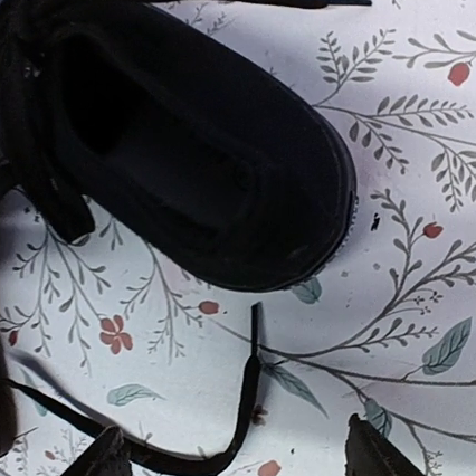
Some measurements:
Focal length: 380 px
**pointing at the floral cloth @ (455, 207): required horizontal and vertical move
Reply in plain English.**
Lining the jaws up with the floral cloth @ (455, 207) requires a translation of 7.4 centimeters right and 5.2 centimeters up.

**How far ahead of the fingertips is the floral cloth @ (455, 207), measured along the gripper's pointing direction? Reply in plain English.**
Along the gripper's pointing direction, the floral cloth @ (455, 207) lies ahead of the fingertips by 4.7 centimeters.

